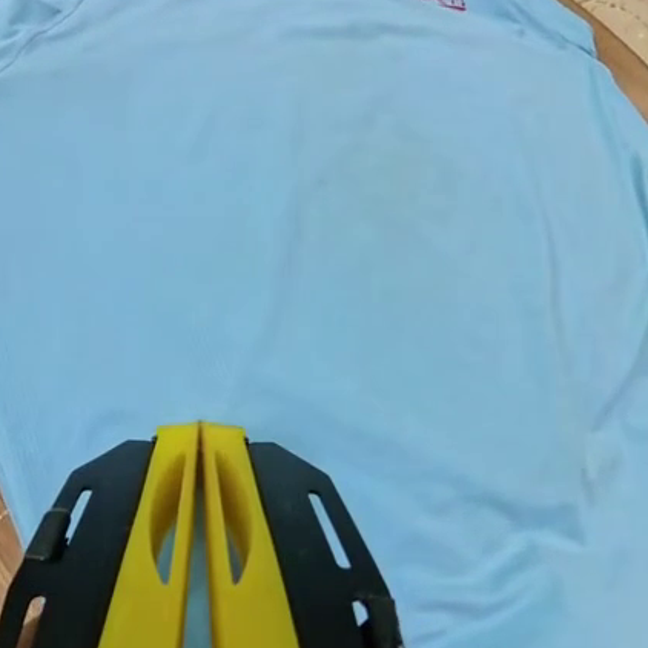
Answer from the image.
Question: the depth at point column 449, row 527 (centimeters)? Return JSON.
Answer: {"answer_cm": 17.4}

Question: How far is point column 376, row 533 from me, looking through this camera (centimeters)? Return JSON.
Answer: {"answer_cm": 16.3}

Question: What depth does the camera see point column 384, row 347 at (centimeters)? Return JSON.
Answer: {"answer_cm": 19.4}

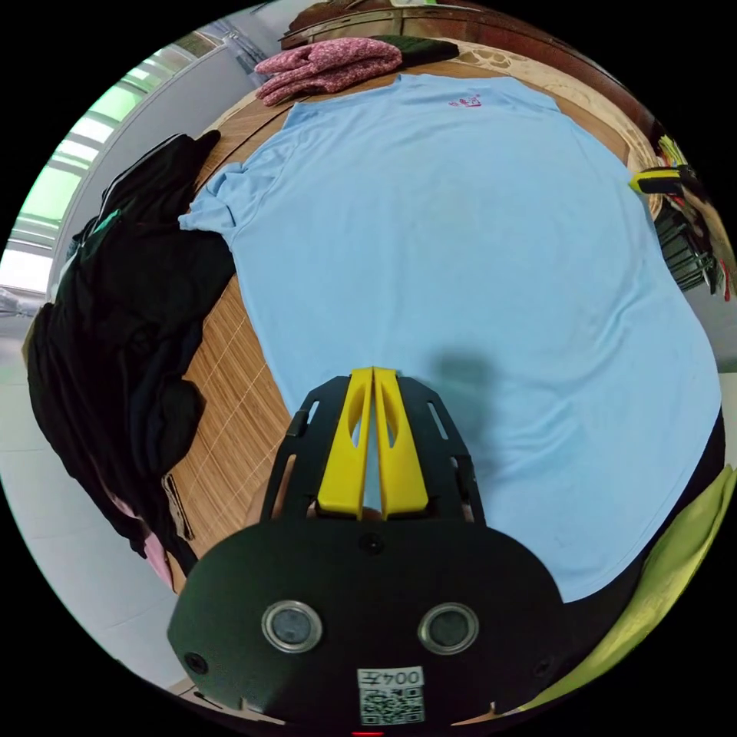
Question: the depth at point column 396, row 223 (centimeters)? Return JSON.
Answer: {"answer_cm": 16.9}

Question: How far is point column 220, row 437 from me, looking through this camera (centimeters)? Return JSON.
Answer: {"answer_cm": 22.1}

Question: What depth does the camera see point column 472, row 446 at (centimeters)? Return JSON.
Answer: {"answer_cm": 15.0}

